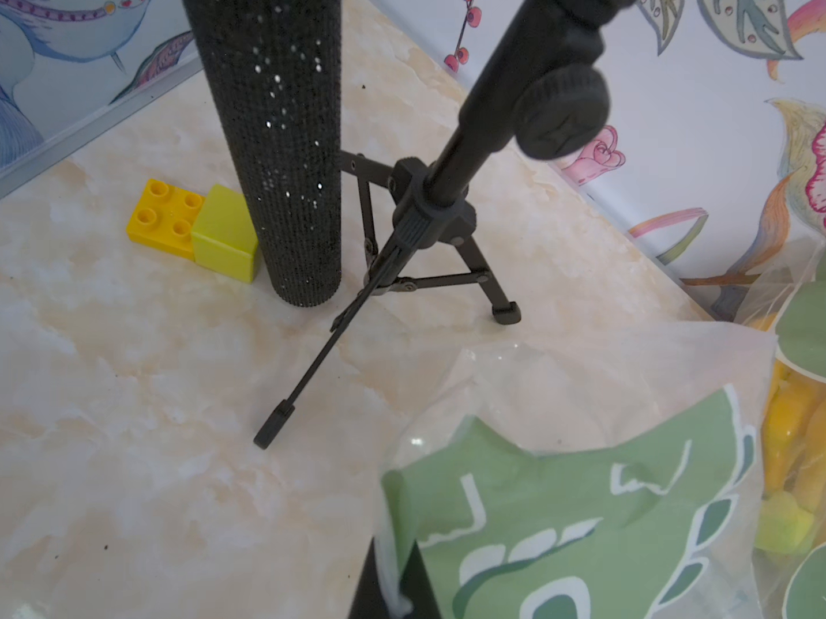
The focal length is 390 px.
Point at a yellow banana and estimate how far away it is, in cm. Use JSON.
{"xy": [801, 392], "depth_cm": 25.5}
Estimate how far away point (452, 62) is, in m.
0.348
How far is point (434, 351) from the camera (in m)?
0.238
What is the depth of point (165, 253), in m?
0.199
